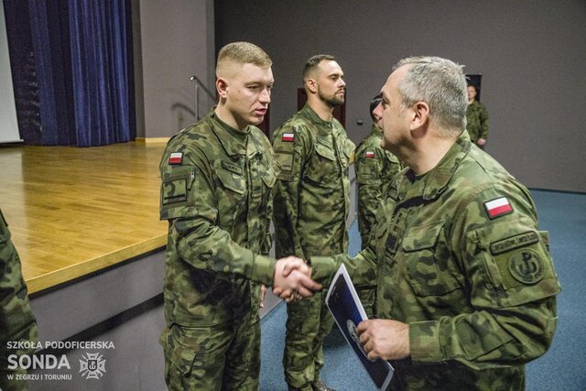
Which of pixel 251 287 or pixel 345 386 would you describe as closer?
pixel 251 287

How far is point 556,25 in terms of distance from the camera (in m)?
6.93

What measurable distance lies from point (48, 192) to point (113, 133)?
3.49 metres

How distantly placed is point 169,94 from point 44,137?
5.61ft

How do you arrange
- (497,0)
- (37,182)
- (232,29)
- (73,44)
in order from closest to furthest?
(37,182), (73,44), (497,0), (232,29)

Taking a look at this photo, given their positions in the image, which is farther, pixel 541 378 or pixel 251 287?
pixel 541 378

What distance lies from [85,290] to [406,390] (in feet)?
3.97

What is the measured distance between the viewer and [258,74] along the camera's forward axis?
5.32 feet

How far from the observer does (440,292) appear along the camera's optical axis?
1.08 meters

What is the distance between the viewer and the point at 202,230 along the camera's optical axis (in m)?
1.41

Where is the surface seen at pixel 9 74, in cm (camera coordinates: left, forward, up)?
(339, 571, 144)

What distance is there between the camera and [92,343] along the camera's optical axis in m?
1.85

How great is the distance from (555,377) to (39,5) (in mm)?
6287

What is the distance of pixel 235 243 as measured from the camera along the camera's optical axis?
1.55 m

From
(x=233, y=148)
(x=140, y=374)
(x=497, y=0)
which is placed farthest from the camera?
(x=497, y=0)

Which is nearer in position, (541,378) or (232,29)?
(541,378)

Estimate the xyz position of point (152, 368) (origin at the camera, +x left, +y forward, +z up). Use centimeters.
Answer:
(64, 219, -79)

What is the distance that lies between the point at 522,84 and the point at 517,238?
723cm

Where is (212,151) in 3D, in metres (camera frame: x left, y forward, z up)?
(0.26, 1.54, 0.14)

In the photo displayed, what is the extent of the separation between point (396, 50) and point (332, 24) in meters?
1.27

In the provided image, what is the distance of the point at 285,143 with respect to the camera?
2.31 metres

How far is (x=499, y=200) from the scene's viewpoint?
984 millimetres

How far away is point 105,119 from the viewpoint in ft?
20.5
